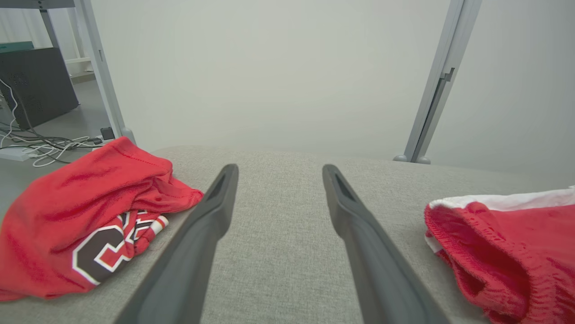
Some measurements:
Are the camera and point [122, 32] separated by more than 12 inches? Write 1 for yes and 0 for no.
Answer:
1
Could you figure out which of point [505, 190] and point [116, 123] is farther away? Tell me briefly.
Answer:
Looks like point [116, 123].
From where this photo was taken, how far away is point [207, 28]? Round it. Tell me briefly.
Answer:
Its depth is about 23 inches.
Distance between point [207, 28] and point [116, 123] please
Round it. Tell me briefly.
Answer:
Somewhere around 24 inches.
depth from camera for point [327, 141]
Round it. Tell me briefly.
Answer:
Approximately 27 inches.
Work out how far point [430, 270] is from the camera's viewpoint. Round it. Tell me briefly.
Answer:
I'd estimate 8 inches.
